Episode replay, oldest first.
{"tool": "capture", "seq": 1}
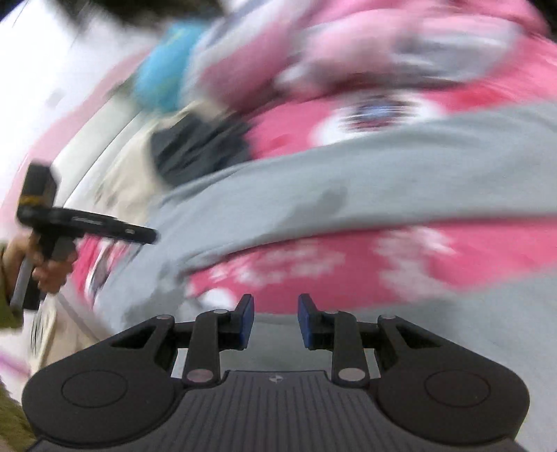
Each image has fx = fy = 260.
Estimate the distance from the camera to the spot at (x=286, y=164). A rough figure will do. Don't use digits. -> seventeen inches
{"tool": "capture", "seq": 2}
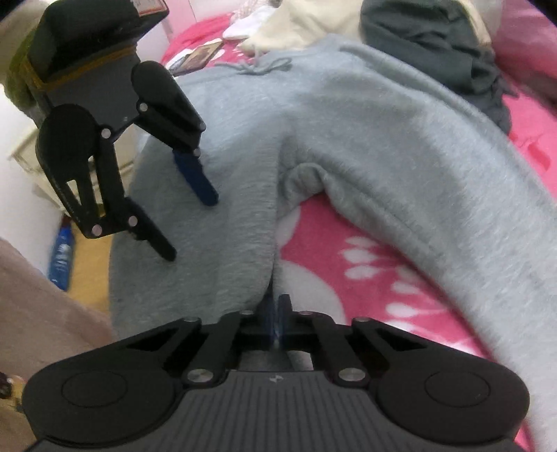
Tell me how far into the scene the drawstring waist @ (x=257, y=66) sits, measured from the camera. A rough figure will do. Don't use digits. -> twelve inches
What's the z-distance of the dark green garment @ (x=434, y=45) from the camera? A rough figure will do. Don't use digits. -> nine inches
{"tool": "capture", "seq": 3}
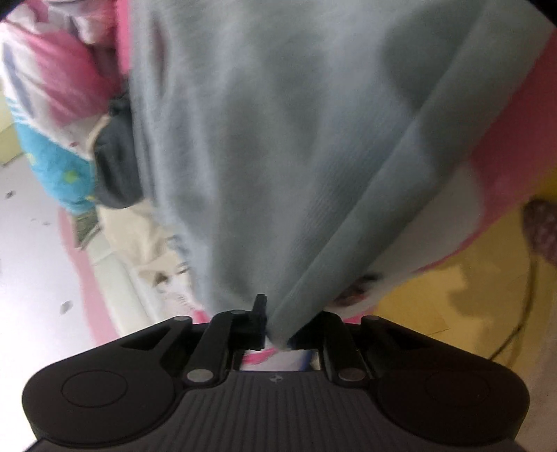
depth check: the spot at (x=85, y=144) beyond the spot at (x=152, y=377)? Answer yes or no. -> yes
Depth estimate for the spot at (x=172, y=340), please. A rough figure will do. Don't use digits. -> three inches
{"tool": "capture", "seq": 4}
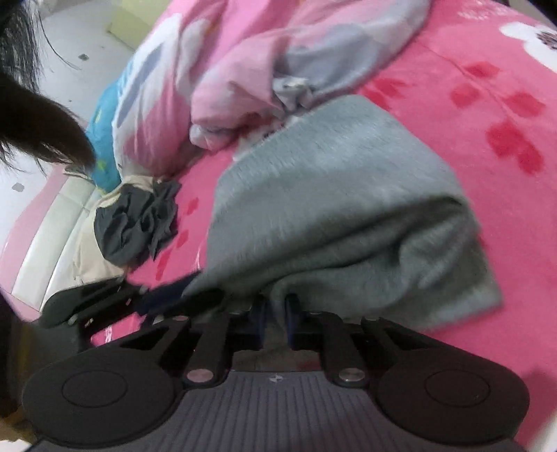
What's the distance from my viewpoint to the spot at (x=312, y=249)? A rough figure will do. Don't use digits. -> five inches
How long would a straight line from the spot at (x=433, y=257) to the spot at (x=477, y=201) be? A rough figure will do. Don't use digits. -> four inches
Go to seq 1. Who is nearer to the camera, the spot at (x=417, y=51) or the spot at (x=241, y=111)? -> the spot at (x=417, y=51)
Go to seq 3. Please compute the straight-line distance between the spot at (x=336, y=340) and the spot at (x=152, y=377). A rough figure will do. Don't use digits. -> two inches
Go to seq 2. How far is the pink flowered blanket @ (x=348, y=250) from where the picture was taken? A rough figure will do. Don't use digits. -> seven inches
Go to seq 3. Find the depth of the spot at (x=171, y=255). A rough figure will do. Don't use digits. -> twenty-three inches
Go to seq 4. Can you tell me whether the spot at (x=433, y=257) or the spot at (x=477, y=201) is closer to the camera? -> the spot at (x=433, y=257)
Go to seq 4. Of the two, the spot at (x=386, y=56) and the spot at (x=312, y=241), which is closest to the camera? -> the spot at (x=312, y=241)
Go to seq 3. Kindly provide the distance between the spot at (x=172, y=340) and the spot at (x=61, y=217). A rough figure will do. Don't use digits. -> sixty-four inches
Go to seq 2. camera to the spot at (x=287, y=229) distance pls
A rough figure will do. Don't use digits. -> eight inches
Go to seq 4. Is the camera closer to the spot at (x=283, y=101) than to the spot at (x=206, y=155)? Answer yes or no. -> yes
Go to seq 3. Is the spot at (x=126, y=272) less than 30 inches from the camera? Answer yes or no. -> no
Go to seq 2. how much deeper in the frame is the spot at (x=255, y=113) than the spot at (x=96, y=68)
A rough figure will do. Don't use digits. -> five inches
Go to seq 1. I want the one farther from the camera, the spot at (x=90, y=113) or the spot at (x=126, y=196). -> the spot at (x=90, y=113)
